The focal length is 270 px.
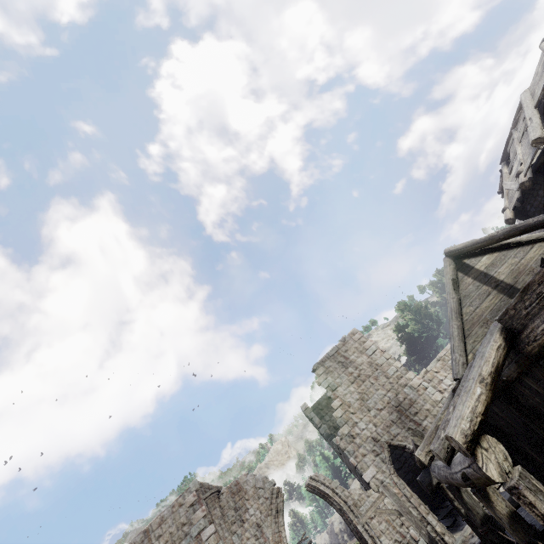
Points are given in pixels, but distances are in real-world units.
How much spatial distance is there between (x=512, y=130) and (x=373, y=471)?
2264 cm

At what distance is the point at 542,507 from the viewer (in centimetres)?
377

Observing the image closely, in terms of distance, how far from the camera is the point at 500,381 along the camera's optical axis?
617 centimetres

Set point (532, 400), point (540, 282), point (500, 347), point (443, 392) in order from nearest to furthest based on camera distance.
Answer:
point (540, 282) → point (500, 347) → point (532, 400) → point (443, 392)

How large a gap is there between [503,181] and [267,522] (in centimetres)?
2517

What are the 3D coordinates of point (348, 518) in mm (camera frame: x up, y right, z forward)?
(-11443, 3577, 12648)

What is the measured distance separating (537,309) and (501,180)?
22.4 metres

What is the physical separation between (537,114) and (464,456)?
18.6 m

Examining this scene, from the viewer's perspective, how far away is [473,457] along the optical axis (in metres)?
4.39

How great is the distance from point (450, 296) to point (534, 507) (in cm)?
780

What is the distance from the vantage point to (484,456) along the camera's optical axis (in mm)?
4352

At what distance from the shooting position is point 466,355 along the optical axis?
920 centimetres

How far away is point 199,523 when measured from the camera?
13555 millimetres

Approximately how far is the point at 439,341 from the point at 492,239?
57.0 m

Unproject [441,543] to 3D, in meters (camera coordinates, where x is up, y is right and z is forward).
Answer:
(-11.40, 7.12, 11.41)

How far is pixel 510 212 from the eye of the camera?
16.6 metres

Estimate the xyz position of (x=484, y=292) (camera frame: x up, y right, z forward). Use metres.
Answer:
(-0.80, 8.16, 10.46)

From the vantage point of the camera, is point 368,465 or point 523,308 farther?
point 368,465

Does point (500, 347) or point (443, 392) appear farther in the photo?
point (443, 392)

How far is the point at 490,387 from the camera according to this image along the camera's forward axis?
15.5 ft

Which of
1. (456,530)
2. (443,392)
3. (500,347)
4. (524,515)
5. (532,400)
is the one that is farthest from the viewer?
(443,392)

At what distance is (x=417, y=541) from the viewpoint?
1161cm

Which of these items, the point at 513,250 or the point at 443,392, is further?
the point at 443,392
